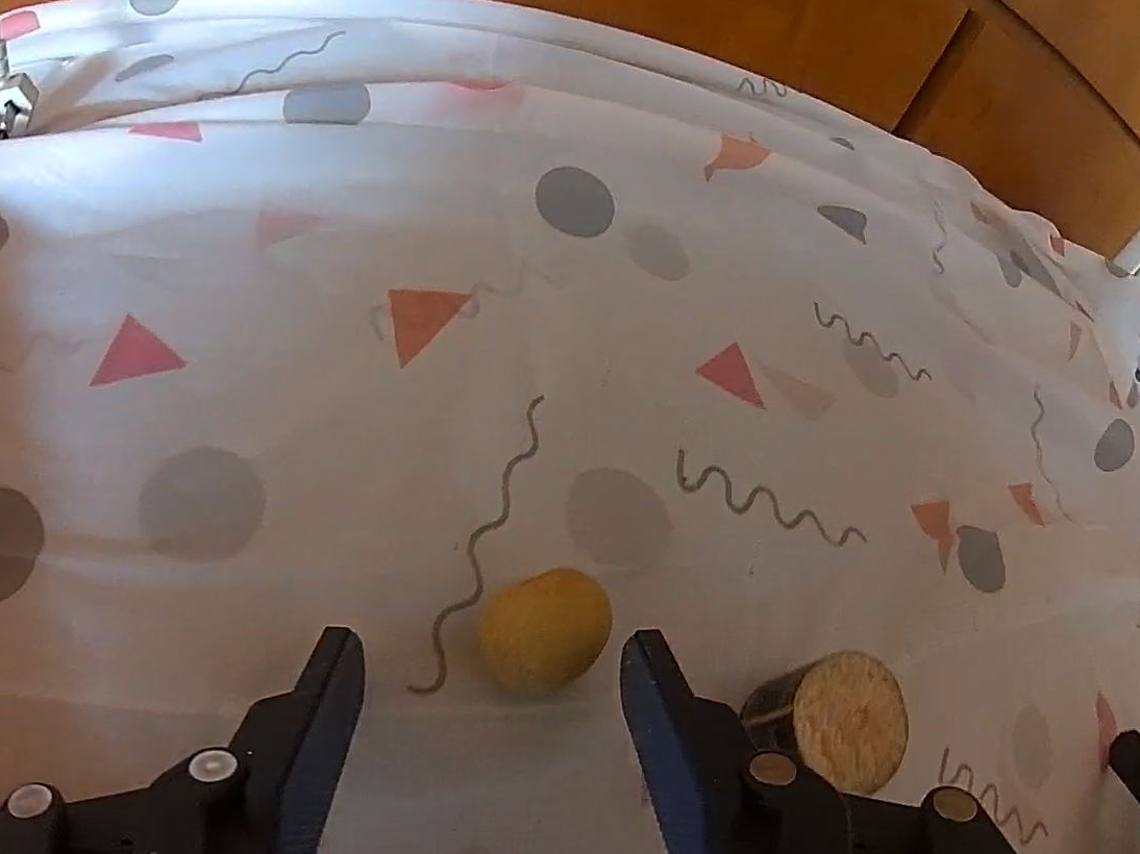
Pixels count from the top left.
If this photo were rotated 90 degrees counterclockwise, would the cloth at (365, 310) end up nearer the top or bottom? bottom
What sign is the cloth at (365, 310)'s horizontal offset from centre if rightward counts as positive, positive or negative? negative
